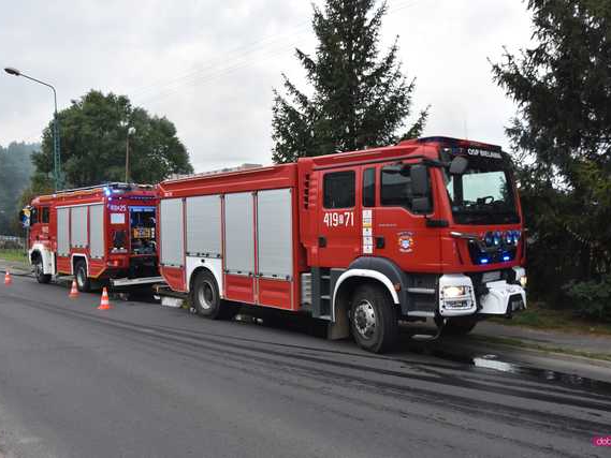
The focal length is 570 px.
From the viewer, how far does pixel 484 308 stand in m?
7.59

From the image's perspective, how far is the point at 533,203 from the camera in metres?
10.4

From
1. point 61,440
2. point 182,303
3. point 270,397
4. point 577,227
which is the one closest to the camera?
point 61,440

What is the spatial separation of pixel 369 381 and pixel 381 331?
1.35 meters

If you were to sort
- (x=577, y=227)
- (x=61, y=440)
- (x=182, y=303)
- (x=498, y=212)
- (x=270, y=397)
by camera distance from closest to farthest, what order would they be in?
(x=61, y=440)
(x=270, y=397)
(x=498, y=212)
(x=577, y=227)
(x=182, y=303)

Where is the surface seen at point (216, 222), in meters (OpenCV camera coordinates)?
(-1.75, -0.13, 11.18)

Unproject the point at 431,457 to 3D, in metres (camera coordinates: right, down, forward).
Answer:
(0.96, 1.75, 4.39)

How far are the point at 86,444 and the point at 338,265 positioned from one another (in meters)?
4.70

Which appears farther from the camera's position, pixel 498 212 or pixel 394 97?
pixel 394 97

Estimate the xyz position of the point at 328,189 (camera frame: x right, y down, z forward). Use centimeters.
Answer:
(35, -61, 884)

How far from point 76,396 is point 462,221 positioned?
5030mm

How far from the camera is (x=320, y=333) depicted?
389 inches

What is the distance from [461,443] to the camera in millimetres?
4667

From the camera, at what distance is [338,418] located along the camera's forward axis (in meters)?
5.30

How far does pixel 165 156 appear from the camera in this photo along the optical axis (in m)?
63.5

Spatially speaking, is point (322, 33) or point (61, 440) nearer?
point (61, 440)

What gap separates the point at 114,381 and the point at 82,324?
15.3ft

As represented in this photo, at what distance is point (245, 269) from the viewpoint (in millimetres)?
10470

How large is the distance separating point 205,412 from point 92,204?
12.2 meters

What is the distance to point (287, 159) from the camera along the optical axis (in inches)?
624

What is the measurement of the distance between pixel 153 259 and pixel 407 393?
1155 centimetres

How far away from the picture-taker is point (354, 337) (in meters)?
8.52

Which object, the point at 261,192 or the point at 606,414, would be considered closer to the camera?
the point at 606,414
